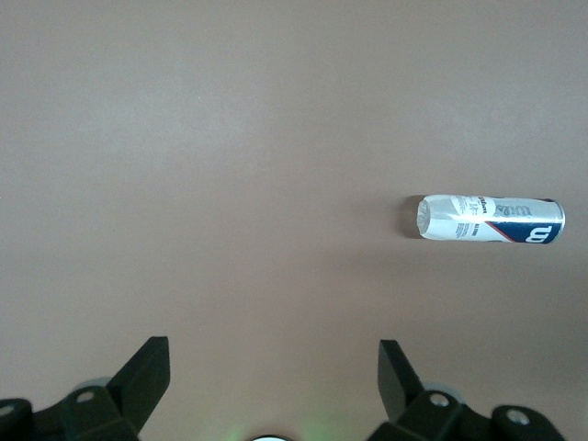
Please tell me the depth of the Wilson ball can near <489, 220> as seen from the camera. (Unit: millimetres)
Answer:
About 552 millimetres
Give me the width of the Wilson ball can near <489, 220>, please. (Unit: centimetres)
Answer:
About 6.9 centimetres
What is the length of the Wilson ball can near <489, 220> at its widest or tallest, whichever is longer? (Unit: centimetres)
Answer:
About 22.5 centimetres
